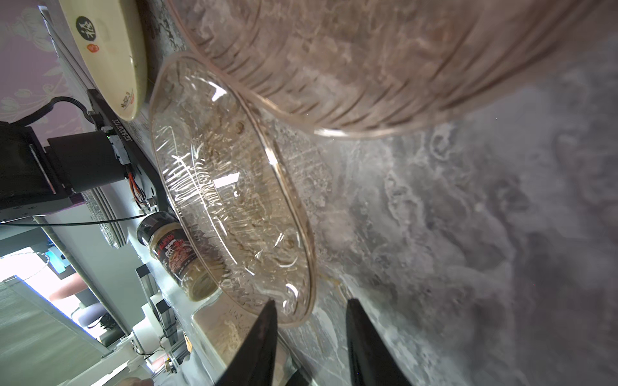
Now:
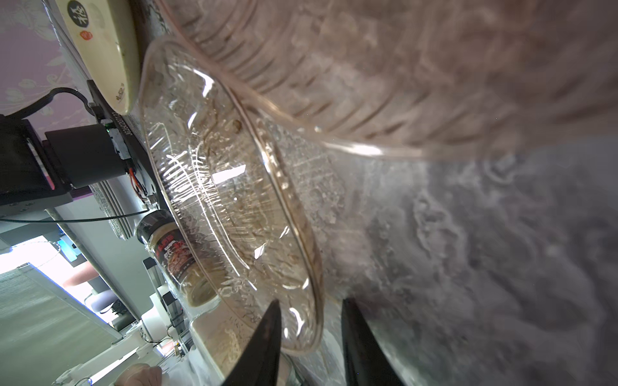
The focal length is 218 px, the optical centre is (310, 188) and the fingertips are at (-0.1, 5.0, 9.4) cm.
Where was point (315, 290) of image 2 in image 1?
[309, 269]
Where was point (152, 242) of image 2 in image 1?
[153, 242]
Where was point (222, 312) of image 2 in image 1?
[221, 306]
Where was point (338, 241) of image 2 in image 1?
[327, 222]
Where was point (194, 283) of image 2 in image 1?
[195, 278]
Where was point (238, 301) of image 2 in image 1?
[237, 291]
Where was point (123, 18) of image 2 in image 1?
[136, 34]
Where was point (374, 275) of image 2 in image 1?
[358, 248]
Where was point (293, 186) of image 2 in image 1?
[290, 176]
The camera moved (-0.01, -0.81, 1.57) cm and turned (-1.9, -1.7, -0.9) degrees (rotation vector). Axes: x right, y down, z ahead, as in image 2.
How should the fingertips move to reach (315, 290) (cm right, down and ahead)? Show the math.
Same point in image 1: (309, 269)
Lens distortion: small
Corrected for the turn = (309, 269) rotated by (1.9, 1.7, 0.9) degrees = (314, 261)
Parallax in y = 261 - 290 = -29 px
Pixels from centre = 261 - 188 = 73 px
Depth = (focal length * move down - pixels from centre * move ahead) / parallax = (218 * (-0.81) - 73 * 1.57) / (-29) = (-176.58 - 114.61) / (-29) = -291.19 / (-29) = 10.0 cm
Right of the camera ≈ 0.2 cm
Down from the camera ≈ 4.4 cm
Offset = (right, down, depth) - fingertips = (0.2, 4.4, 10.0) - (-0.1, 5.0, 9.4) = (0.3, -0.6, 0.6) cm
Between the fingers? maybe
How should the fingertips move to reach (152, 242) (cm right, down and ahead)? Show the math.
Same point in image 1: (153, 242)
Lens distortion: small
Corrected for the turn = (153, 242) rotated by (1.9, 1.7, 0.9) degrees = (163, 231)
Parallax in x = 163 - 152 = 11 px
Pixels from centre = 163 - 310 = -147 px
Depth = (focal length * move right - pixels from centre * move ahead) / parallax = (218 * (-0.01) - (-147) * 1.57) / 11 = (-2.18 - (-230.79)) / 11 = 228.61 / 11 = 20.8 cm
Right of the camera ≈ -15.1 cm
Down from the camera ≈ 4.9 cm
Offset = (right, down, depth) - fingertips = (-15.1, 4.9, 20.8) - (-0.1, 5.0, 9.4) = (-15.0, -0.1, 11.4) cm
Between the fingers? no
